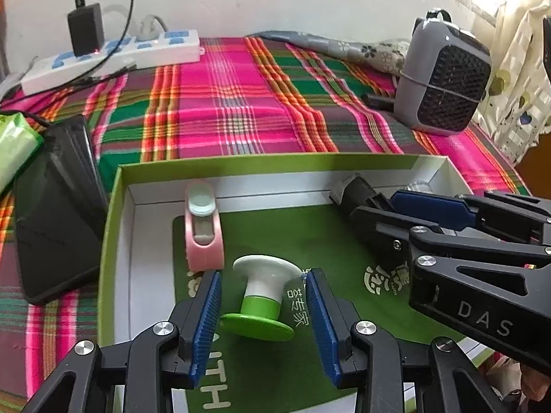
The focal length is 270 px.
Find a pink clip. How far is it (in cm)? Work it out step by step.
Location: (202, 219)
Edge pixels: (185, 227), (220, 224)
Span in pixels = √((220 - 185)² + (227 - 224)²) = 35 px
Real span ≈ 1.8 cm
Distance = focal length · real span / span in pixels = 270 · 1.8 / 35 = 13.9 cm
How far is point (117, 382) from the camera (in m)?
0.062
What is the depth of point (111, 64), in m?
0.263
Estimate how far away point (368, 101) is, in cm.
28.3
